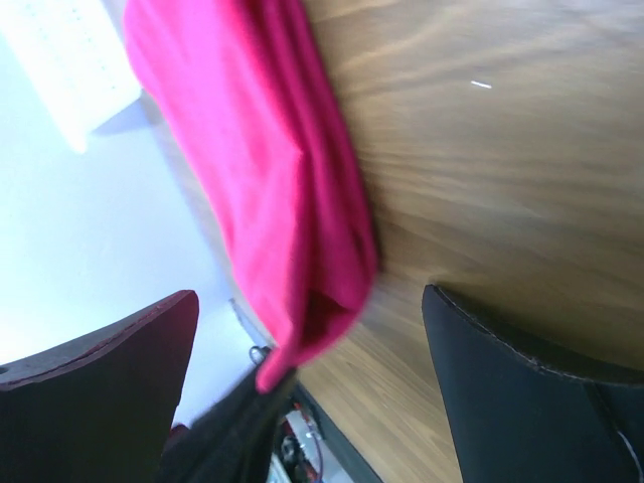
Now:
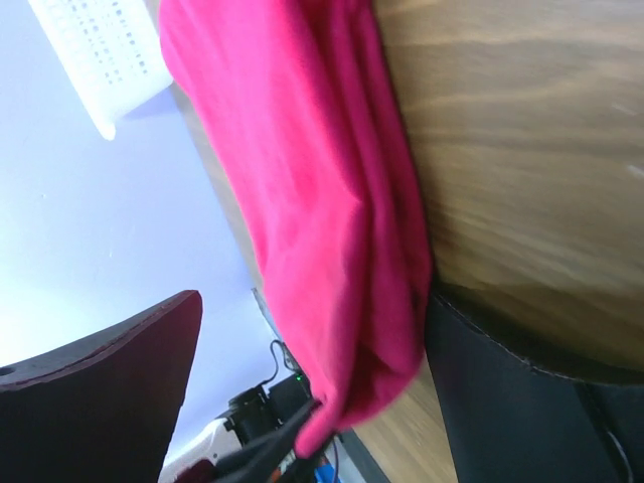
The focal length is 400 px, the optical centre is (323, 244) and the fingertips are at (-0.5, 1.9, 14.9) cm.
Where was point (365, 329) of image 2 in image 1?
[315, 271]
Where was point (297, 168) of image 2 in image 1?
[250, 138]
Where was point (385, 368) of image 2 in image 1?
[335, 308]
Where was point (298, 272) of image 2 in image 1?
[260, 236]
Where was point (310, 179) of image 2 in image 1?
[262, 147]
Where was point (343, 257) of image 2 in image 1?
[291, 203]
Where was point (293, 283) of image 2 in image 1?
[256, 248]
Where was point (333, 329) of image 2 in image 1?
[289, 271]
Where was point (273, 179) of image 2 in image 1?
[232, 157]
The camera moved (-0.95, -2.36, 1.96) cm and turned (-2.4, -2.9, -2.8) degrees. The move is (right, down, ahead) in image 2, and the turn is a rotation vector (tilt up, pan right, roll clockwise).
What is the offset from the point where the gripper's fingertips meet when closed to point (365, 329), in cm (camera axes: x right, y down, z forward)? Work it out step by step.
Same point in image 1: (315, 271)
Lens distortion: small
Corrected for the turn = (315, 271) rotated by (2.4, 2.9, 2.8) degrees = (334, 254)
Shift in y = 254 - 329 = -75 px
Pixels from centre = 254 - 244 = 10 px
Depth = (focal length · move down - pixels from centre · move ahead) / shift = (400 · (-2.36) - 10 · 1.96) / (-75) = (-944 - 19.6) / (-75) = -963.6 / (-75) = 12.8 cm
Right of the camera = (x - centre x) · depth / focal length = (365 - 323) · 12.8 / 400 = 1.3 cm
Down from the camera = (y - centre y) · depth / focal length = (329 - 244) · 12.8 / 400 = 2.7 cm
Offset = (right, down, depth) - fingertips = (1.3, 2.7, 12.8) - (-0.5, 1.9, 14.9) = (1.8, 0.8, -2.1) cm
Between the fingers? yes
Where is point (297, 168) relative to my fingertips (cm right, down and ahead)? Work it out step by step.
Same point in image 1: (250, 138)
Lens distortion: small
Corrected for the turn = (250, 138) rotated by (2.4, 2.9, 2.8) degrees = (276, 118)
Shift in y = 118 - 168 = -50 px
Pixels from centre = 118 - 244 = -126 px
Depth = (focal length · move down - pixels from centre · move ahead) / shift = (400 · (-2.36) - (-126) · 1.96) / (-50) = (-944 - (-246.96)) / (-50) = -697.04 / (-50) = 13.9 cm
Right of the camera = (x - centre x) · depth / focal length = (297 - 323) · 13.9 / 400 = -0.9 cm
Down from the camera = (y - centre y) · depth / focal length = (168 - 244) · 13.9 / 400 = -2.6 cm
Offset = (right, down, depth) - fingertips = (-0.9, -2.6, 13.9) - (-0.5, 1.9, 14.9) = (-0.4, -4.5, -1.0) cm
Between the fingers? no
